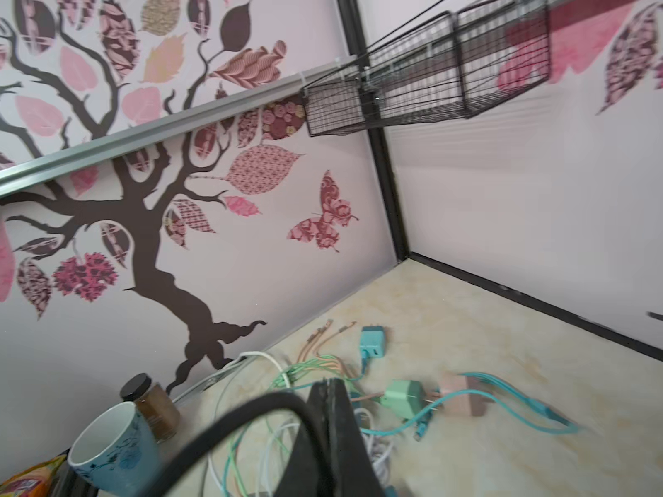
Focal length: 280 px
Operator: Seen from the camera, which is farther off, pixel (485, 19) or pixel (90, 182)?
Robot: pixel (90, 182)
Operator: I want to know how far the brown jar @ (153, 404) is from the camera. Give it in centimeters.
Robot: ~46 cm
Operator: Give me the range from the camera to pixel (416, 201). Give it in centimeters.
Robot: ~67 cm
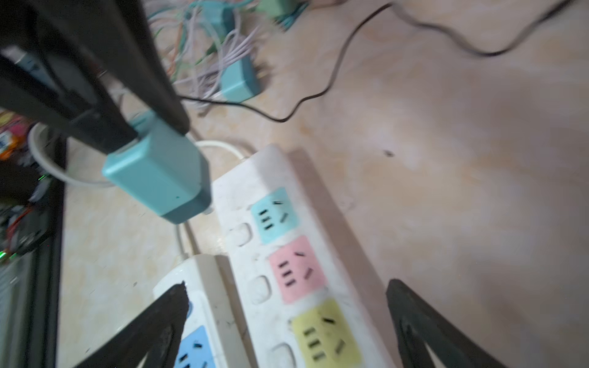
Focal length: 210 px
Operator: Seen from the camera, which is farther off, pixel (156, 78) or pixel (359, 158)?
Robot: pixel (359, 158)
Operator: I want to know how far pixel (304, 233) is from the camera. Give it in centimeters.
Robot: ~16 cm
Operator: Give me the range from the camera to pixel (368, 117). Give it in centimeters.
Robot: ~20 cm
